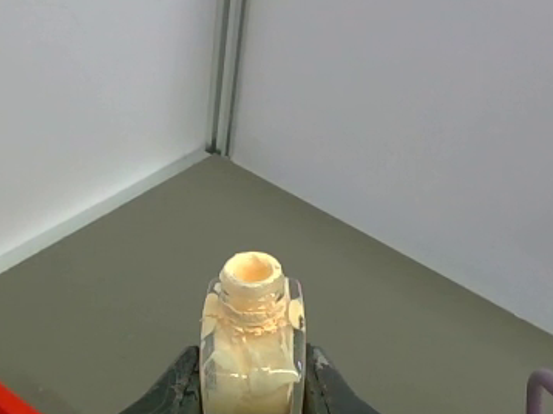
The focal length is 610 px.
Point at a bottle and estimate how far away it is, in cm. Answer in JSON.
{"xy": [254, 306], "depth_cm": 11.4}
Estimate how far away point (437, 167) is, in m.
0.674
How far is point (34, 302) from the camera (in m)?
0.587
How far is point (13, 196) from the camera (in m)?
0.614
